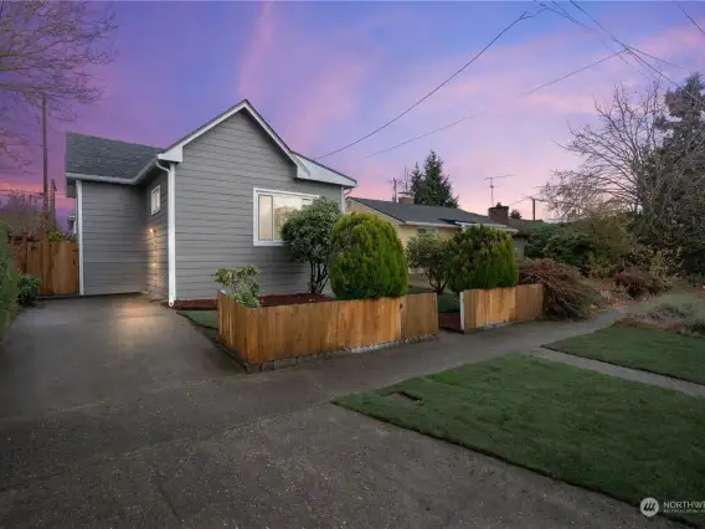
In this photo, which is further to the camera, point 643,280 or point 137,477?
point 643,280

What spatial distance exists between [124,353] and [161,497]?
3.96 meters

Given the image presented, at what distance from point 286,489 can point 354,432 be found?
1072 mm

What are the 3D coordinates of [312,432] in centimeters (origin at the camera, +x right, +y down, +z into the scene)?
(-40, 162, 365)

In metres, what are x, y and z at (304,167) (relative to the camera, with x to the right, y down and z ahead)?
(-1.48, -2.97, 11.57)

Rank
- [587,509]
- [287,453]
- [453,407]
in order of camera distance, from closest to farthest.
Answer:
[587,509], [287,453], [453,407]

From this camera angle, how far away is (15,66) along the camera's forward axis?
435cm

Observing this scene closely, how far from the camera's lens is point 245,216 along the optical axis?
1055 cm

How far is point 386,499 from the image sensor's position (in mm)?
2668

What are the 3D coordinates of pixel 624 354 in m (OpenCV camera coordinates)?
(4.76, 1.58, 6.92)

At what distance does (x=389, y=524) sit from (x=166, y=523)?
138 centimetres

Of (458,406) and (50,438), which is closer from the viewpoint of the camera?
(50,438)

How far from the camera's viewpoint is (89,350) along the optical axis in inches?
228

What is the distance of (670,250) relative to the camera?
1859cm

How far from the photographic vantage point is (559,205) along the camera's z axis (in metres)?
21.3

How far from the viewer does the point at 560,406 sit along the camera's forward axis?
440cm

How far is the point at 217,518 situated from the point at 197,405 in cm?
199

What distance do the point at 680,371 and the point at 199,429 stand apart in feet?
22.4

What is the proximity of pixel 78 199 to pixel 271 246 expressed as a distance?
18.8ft

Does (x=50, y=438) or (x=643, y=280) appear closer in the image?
(x=50, y=438)

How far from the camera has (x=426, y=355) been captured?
665 centimetres

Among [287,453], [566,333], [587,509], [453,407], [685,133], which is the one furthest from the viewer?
[685,133]

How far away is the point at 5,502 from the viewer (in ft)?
7.90
